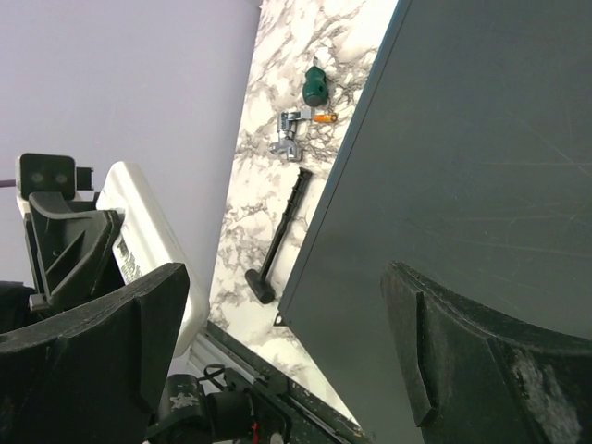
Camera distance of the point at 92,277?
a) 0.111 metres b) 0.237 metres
b) 0.237 metres

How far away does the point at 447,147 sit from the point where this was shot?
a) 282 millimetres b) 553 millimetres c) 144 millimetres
a) 282 millimetres

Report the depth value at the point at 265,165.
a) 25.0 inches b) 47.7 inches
a) 25.0 inches

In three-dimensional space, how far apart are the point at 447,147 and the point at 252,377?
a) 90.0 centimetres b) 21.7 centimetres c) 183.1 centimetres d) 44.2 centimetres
d) 44.2 centimetres

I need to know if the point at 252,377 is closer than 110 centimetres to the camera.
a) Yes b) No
a) Yes

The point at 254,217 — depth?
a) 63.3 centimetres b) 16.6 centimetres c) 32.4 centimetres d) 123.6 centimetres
a) 63.3 centimetres

